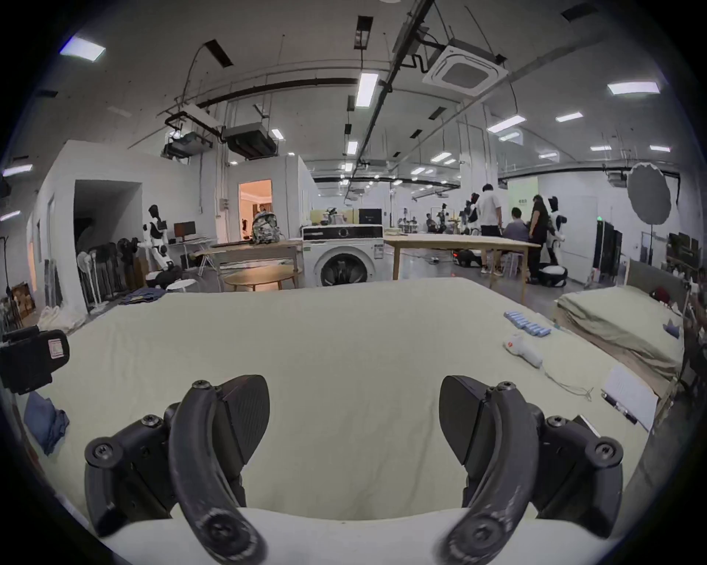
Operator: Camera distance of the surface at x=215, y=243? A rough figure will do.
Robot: Roughly 17 feet.
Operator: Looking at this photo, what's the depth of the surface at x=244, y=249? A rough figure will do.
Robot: 5 feet, roughly.
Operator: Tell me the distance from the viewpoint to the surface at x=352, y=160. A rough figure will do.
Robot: Roughly 26 feet.
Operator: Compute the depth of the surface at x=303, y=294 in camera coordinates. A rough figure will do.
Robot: Maybe 3 feet.
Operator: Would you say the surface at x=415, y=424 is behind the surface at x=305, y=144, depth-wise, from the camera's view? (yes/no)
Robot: no
